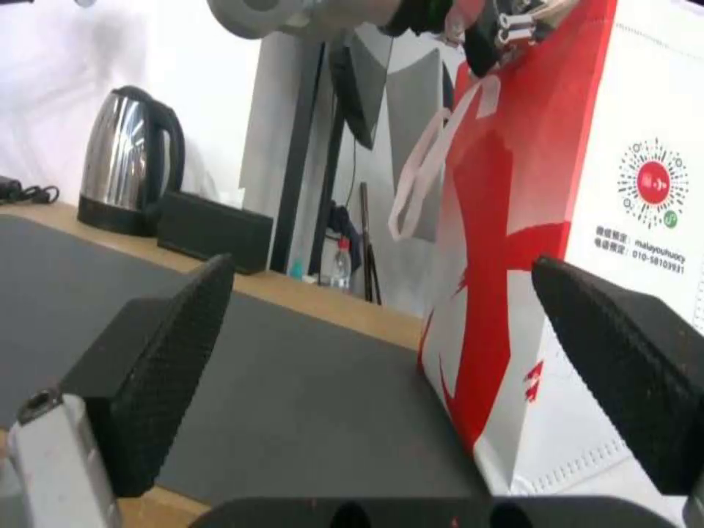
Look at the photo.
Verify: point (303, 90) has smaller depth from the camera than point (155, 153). No
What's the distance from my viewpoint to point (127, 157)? 0.76 m or so.
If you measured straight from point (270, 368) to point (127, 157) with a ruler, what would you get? It comes to 0.59 m.
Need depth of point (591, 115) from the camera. Close to 0.26 m.
